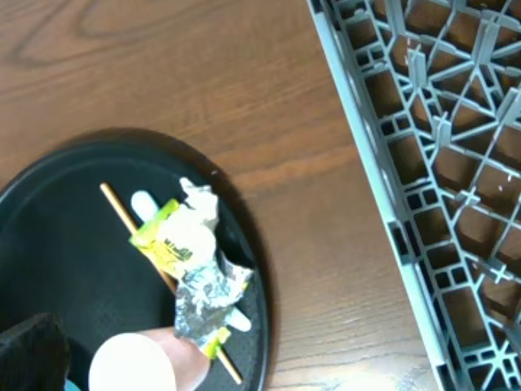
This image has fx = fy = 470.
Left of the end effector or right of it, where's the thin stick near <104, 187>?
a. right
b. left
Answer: b
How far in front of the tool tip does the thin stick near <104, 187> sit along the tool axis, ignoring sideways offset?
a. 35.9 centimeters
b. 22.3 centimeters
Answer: a
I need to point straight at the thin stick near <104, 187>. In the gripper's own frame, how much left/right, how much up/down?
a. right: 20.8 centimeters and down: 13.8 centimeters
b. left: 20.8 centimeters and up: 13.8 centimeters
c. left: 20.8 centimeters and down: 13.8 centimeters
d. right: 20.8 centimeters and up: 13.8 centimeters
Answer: c
